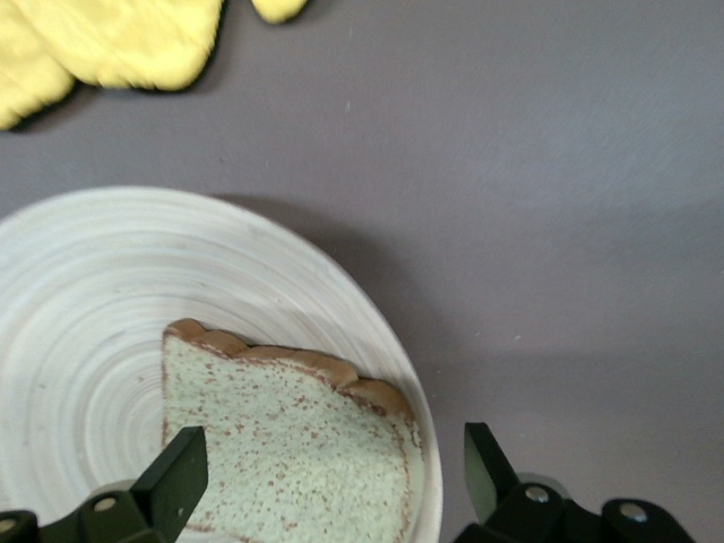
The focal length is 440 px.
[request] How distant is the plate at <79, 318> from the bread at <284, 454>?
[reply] 13.1cm.
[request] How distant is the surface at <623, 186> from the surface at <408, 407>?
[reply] 15.2cm.
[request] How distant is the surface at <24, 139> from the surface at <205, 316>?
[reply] 14.8cm.
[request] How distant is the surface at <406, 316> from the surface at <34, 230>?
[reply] 18.6cm.
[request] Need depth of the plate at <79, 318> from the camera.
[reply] 23.1cm.
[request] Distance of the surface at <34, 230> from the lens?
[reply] 20.3cm.
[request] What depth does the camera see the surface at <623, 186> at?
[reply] 21.7cm.
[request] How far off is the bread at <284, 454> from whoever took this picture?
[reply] 21.2cm.
